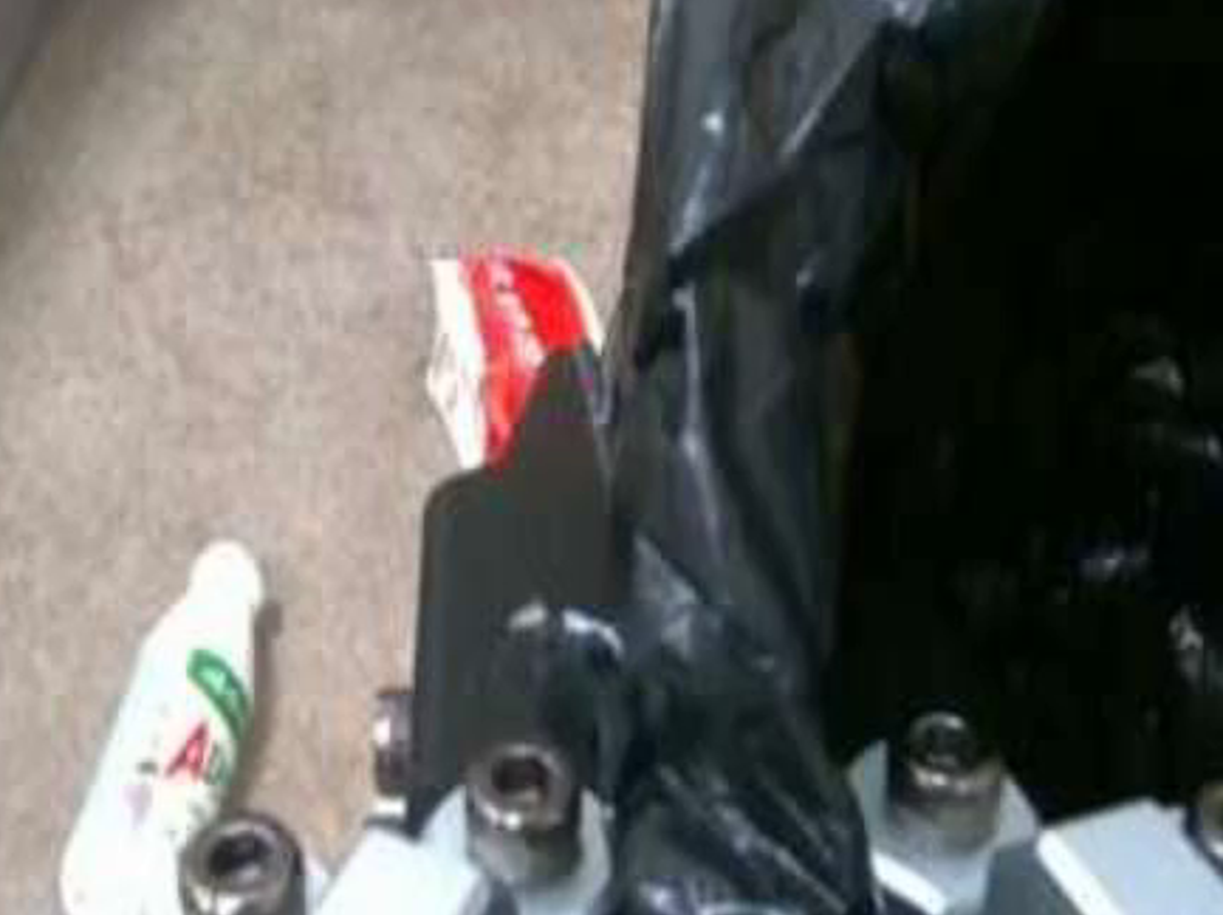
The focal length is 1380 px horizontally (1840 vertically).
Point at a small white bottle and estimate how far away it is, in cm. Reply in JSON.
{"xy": [170, 761], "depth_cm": 50.8}
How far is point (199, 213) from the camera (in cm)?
78.7
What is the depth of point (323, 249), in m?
0.76
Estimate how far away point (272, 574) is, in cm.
62.1
